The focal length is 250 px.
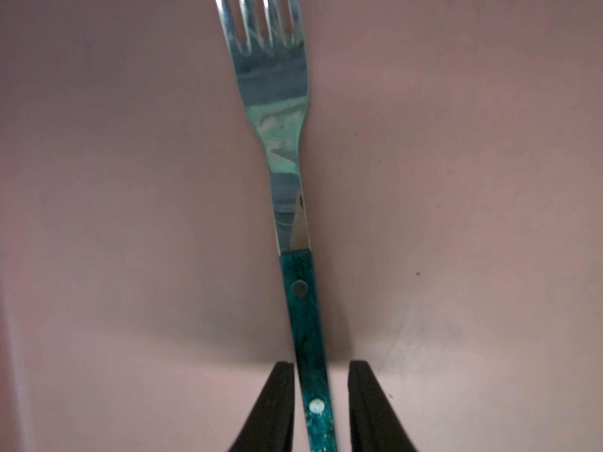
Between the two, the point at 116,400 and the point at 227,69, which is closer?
the point at 227,69

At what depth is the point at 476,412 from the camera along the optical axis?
0.102 m

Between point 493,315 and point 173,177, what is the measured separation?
13.2cm

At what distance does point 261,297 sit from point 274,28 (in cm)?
8.8

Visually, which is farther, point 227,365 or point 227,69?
point 227,365

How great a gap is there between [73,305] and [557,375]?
20.0cm

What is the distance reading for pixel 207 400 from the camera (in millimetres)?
112

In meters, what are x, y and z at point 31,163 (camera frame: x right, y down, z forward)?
(-0.097, -0.021, 0.100)

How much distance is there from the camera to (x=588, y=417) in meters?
0.098

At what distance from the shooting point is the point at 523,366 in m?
0.097

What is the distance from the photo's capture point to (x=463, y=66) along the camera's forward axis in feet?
0.262

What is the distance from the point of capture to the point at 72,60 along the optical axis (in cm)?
9.2

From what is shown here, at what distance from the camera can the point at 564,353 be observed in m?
0.094

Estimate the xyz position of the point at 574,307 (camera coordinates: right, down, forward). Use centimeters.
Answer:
(10.7, 3.0, 9.0)

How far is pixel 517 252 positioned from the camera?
89mm

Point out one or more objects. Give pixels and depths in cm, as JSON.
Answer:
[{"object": "teal handle", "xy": [306, 324], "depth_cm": 9.7}]

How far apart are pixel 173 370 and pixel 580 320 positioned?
0.167 metres
